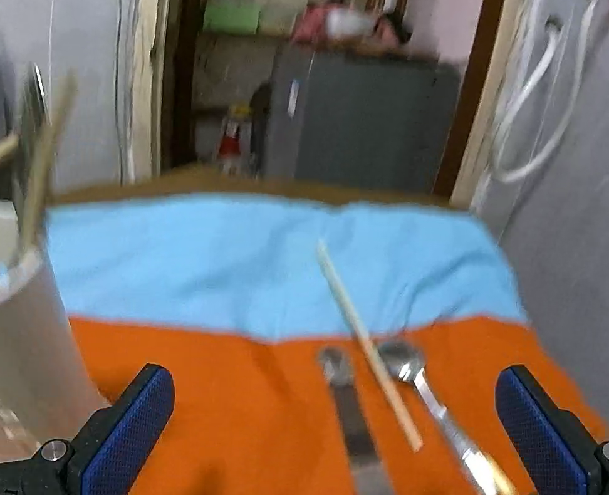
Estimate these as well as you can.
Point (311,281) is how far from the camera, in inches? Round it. About 12 in from the camera.
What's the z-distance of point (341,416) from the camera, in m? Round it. Its depth is about 0.21 m.
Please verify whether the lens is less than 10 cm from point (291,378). Nope
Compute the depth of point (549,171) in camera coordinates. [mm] Point (549,171) sits about 716 mm away.
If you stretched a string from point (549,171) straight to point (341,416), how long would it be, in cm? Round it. Around 77 cm.
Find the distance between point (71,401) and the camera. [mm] Looks like 125 mm.
